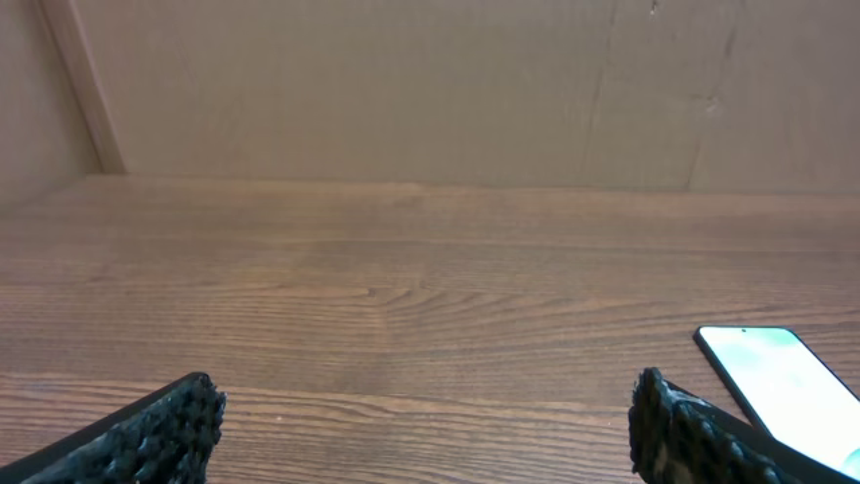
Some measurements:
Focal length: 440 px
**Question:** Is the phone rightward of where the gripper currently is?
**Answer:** Yes

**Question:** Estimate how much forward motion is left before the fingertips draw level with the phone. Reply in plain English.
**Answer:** Approx. 141 mm.

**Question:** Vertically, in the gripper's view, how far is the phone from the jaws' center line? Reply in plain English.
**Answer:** Roughly 149 mm down.

